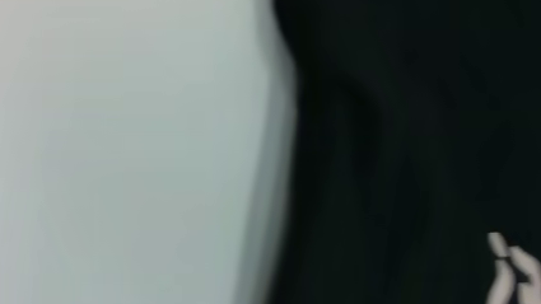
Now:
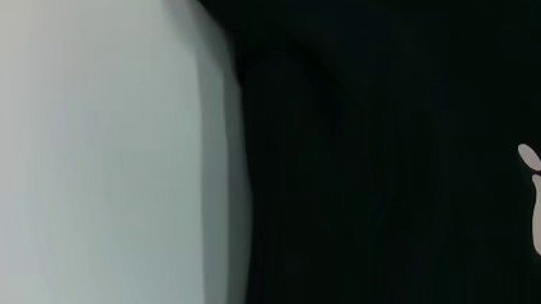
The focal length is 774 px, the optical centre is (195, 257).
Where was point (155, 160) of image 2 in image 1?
[223, 149]
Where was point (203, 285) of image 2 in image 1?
[236, 262]
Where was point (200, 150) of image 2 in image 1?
[257, 153]
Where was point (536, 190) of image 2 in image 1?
[496, 272]
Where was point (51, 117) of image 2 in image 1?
[156, 88]
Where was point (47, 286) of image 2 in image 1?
[125, 222]
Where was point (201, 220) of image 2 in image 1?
[246, 209]
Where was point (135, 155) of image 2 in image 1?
[209, 140]
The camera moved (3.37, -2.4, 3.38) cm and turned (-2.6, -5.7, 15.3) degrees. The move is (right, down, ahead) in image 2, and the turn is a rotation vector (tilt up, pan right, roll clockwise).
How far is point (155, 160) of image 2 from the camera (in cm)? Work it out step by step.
Match in image 1: (223, 149)
Lens distortion: small
Without the rotation = (223, 149) rotated by (2.6, 5.7, -15.3) degrees = (265, 99)
Parallax in x = 265 - 155 = 110 px
Pixels from centre = 265 - 195 = 70 px
Depth = (focal length × move right - pixels from centre × move ahead) / parallax = (774 × 3.37 - 70 × 3.38) / 110 = (2608.38 - 236.6) / 110 = 2371.78 / 110 = 21.6 cm
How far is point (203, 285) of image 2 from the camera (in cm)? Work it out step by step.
Match in image 1: (236, 262)
Lens distortion: small
Without the rotation = (236, 262) rotated by (2.6, 5.7, -15.3) degrees = (308, 206)
Parallax in x = 308 - 203 = 105 px
Pixels from centre = 308 - 195 = 113 px
Depth = (focal length × move right - pixels from centre × move ahead) / parallax = (774 × 3.37 - 113 × 3.38) / 105 = (2608.38 - 381.94) / 105 = 2226.44 / 105 = 21.2 cm
